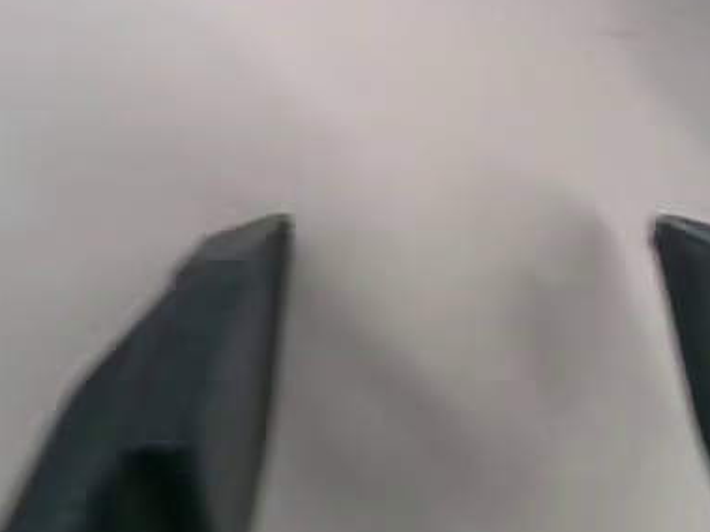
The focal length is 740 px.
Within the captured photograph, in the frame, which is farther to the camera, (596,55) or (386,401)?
(596,55)

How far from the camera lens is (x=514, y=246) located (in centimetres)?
11.0

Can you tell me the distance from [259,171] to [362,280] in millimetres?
22

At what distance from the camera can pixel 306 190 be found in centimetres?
10.9

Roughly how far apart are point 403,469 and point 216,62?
0.216 ft

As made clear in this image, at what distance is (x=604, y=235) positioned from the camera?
0.111 meters

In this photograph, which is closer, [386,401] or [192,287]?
[192,287]

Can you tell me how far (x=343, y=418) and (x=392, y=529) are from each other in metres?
0.015

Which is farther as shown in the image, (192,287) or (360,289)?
(360,289)

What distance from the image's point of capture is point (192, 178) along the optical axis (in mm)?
106

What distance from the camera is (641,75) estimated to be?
0.397 feet

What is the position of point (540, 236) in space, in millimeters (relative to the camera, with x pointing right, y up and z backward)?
(28, 4, -110)

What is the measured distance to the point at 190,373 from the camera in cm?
6.8

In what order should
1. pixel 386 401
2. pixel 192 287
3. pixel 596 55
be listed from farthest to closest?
pixel 596 55
pixel 386 401
pixel 192 287

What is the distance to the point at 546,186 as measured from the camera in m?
0.113

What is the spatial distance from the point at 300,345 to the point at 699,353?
51mm

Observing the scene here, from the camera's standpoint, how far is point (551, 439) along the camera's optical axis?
9.9 cm

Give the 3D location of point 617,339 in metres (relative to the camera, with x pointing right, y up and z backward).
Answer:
(0.038, -0.011, -0.104)

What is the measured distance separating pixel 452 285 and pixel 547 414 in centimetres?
2.2

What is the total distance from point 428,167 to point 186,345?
0.055 metres

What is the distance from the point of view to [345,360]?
0.333ft

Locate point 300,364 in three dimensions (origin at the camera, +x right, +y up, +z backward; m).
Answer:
(-0.007, -0.013, -0.100)

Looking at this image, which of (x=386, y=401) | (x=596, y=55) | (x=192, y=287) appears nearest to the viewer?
(x=192, y=287)
